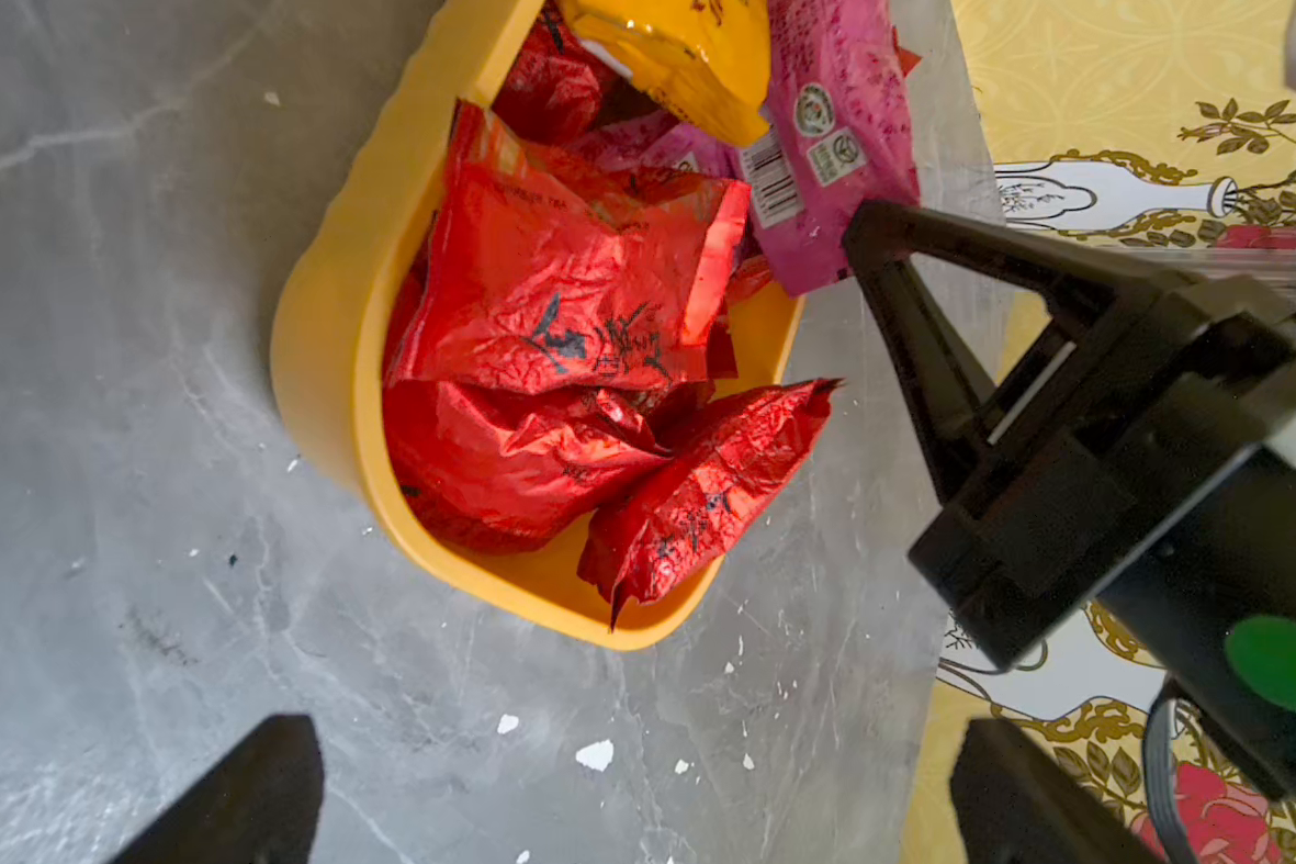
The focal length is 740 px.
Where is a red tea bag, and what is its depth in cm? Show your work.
Position in the image: (741, 451)
Endpoints: (601, 596), (799, 384)
Size in the image = √((799 − 601)² + (596 − 384)²) = 290 px
Physical size ≈ 8.2 cm
Depth = focal length × physical size / size in the image = 740 × 8.2 / 290 = 20.9 cm
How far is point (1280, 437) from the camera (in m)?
0.128
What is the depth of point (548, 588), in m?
0.202
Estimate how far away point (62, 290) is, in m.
0.158
